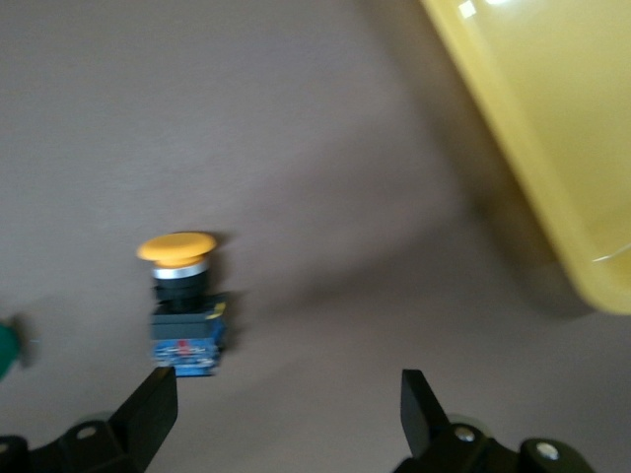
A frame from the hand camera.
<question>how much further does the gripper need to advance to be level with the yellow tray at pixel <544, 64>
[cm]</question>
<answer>Close to 6.5 cm.</answer>
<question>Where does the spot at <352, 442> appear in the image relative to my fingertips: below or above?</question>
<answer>The spot at <352, 442> appears below the fingertips in the image.</answer>
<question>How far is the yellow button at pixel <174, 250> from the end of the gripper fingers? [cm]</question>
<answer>Approximately 9.1 cm.</answer>
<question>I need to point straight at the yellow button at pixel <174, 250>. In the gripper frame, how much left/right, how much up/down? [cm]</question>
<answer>It's 6.4 cm left and 4.9 cm up.</answer>
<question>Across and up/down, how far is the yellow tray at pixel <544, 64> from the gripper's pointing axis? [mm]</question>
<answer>Move the gripper 139 mm right and 151 mm up.</answer>
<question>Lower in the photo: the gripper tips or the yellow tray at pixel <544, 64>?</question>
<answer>The gripper tips are lower in the photo.</answer>
